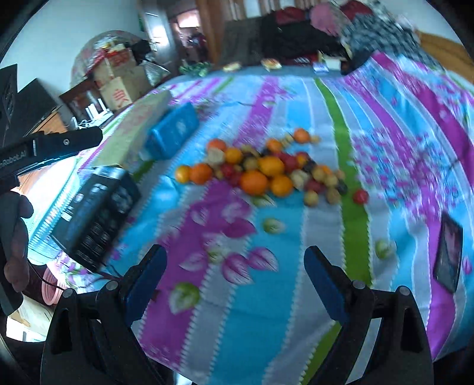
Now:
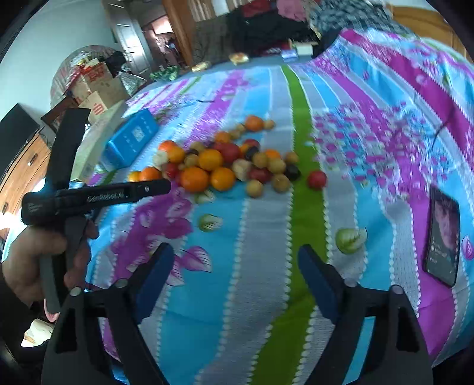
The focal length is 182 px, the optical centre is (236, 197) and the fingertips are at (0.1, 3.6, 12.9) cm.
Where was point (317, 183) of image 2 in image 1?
[361, 200]
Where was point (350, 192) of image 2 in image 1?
[385, 211]
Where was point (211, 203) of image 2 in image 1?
[273, 207]
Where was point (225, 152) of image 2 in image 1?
[285, 161]
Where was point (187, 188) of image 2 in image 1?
[246, 190]
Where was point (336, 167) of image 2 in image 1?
[374, 187]
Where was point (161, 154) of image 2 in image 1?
[216, 152]
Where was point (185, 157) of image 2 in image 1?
[244, 160]
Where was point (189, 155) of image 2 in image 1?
[248, 159]
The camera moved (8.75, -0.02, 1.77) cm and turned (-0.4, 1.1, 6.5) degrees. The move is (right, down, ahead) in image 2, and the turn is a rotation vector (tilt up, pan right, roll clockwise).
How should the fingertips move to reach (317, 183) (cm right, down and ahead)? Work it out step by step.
Match in image 1: (361, 200)
Lens distortion: too large to triangulate
Estimated depth ≈ 23.0 cm
Right of the camera ≈ 11.0 cm
Down from the camera ≈ -1.9 cm
From the fingertips = (right, down, depth) - fingertips = (11.0, -1.9, 23.0) - (0.1, 3.6, 12.9) = (10.9, -5.5, 10.1) cm
Between the fingers? no
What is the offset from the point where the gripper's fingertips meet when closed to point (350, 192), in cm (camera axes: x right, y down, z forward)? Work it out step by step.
Match in image 1: (385, 211)
Lens distortion: too large to triangulate
Estimated depth ≈ 20.9 cm
Right of the camera ≈ 15.2 cm
Down from the camera ≈ -0.6 cm
From the fingertips = (right, down, depth) - fingertips = (15.2, -0.6, 20.9) - (0.1, 3.6, 12.9) = (15.1, -4.2, 8.0) cm
Between the fingers? no
